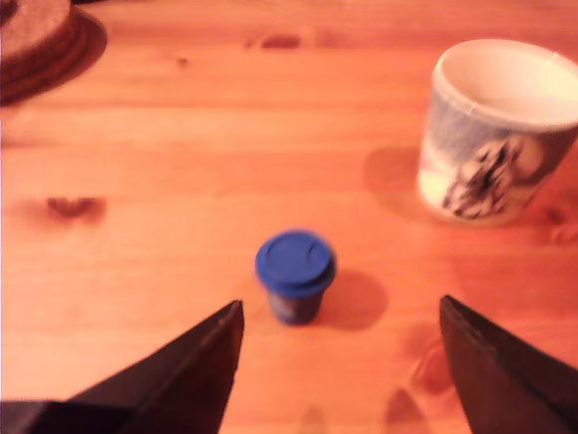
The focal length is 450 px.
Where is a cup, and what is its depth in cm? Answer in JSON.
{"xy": [503, 128], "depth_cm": 21.8}
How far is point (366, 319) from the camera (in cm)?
20.9
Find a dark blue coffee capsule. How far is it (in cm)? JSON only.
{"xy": [296, 273], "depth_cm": 17.6}
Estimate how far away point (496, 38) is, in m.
0.40
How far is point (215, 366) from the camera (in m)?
0.10
